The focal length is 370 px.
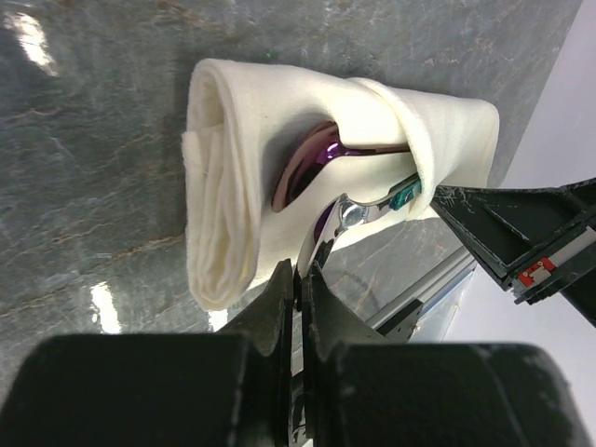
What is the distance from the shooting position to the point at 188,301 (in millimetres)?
165

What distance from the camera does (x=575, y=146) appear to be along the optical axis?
16.82 inches

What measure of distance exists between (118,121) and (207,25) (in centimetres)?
4.1

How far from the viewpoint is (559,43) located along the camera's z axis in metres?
0.38

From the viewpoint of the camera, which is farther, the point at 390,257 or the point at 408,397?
the point at 390,257

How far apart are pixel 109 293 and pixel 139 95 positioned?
0.07 meters

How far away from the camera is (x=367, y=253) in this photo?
0.28 meters

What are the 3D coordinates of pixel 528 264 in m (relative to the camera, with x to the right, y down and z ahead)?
(0.135, 0.023, 0.217)

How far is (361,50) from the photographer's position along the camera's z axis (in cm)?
17.0

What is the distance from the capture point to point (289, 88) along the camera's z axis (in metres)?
0.13

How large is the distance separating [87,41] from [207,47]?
0.04 metres

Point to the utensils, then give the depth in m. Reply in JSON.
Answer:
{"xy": [312, 168], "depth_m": 0.157}

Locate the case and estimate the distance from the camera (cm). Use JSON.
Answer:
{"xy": [233, 140], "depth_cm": 11.8}

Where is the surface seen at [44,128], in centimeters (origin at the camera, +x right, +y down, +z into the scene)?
(-6.9, -2.6, 9.7)

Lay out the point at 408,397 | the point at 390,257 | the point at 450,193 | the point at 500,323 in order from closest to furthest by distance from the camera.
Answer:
the point at 408,397
the point at 450,193
the point at 390,257
the point at 500,323

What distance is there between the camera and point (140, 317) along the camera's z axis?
0.15m

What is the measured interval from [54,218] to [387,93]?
0.14m

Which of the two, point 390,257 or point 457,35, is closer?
point 457,35

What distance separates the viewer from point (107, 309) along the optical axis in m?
0.14
